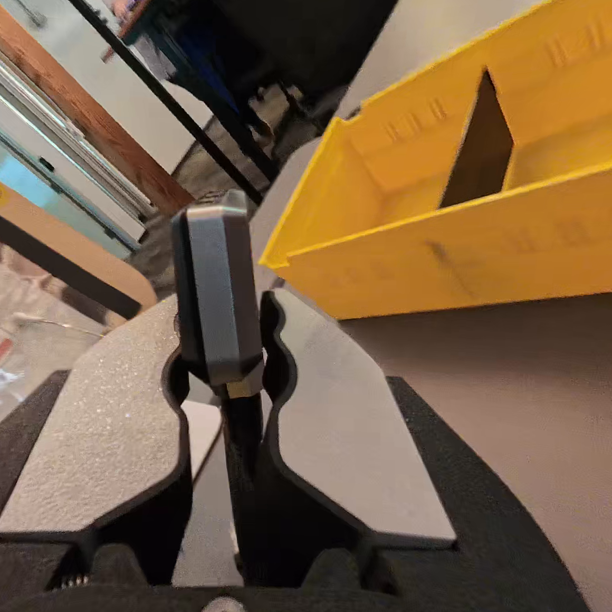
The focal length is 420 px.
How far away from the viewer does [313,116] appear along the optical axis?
1180 mm

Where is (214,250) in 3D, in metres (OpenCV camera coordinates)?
(-0.020, -0.012, 0.088)

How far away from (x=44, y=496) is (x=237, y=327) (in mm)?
47

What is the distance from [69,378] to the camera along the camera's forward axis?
0.272 ft

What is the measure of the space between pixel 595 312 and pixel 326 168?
0.265 meters

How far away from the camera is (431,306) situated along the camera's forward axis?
35.9 cm

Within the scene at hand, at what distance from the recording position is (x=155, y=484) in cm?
6.5

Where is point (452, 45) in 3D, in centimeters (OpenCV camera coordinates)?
(22.0, -40.9, 74.5)

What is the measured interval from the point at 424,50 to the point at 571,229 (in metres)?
0.673

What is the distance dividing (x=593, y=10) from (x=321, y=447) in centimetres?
40.7

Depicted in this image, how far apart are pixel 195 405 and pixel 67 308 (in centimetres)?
19.1

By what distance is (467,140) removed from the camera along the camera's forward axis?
34.7cm

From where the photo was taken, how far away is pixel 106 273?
370mm

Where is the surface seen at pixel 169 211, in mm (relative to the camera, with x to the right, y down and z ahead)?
(-1031, -704, 3060)

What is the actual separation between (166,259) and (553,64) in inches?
128.45

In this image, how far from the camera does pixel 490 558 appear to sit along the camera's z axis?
6.4 cm

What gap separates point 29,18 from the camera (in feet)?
13.541

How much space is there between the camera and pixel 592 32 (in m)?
0.359
